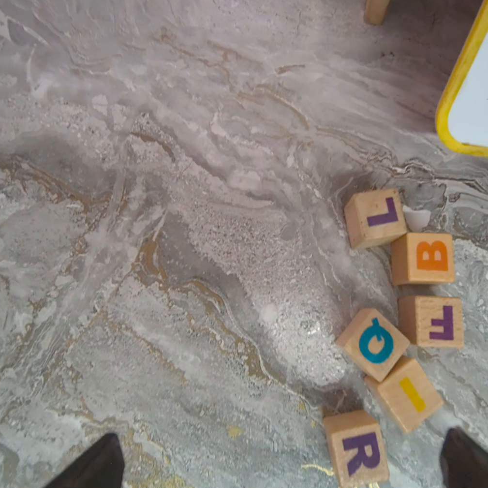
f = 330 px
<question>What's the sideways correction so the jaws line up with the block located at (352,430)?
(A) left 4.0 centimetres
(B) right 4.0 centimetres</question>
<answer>B</answer>
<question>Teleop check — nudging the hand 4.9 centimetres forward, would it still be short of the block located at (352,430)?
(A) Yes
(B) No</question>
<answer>A</answer>
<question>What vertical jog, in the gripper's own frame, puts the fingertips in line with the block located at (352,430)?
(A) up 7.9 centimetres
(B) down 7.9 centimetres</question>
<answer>B</answer>
